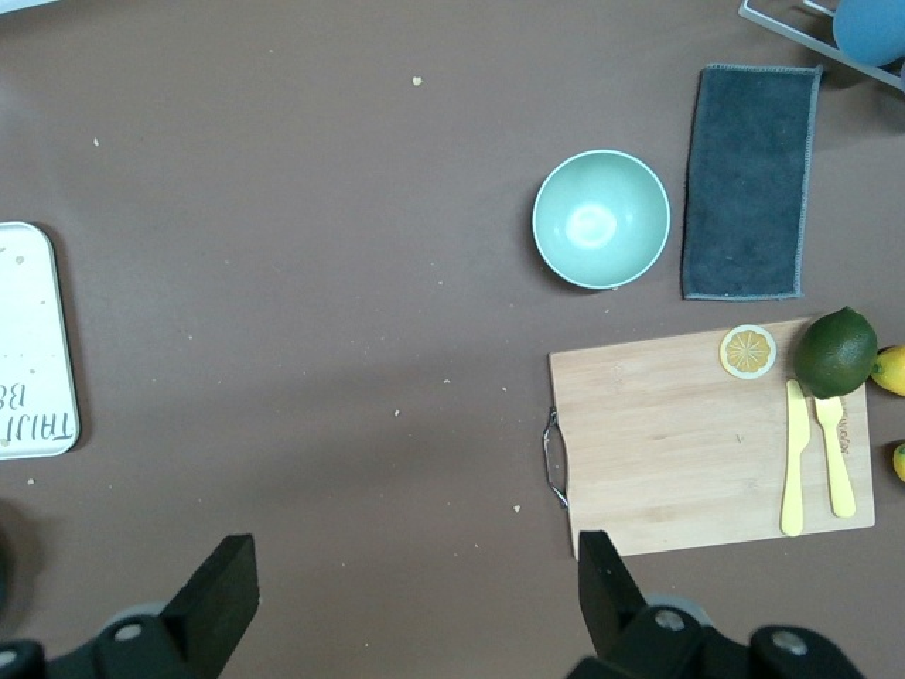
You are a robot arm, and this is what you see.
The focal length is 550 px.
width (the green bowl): 13 cm
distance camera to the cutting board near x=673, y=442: 59 cm
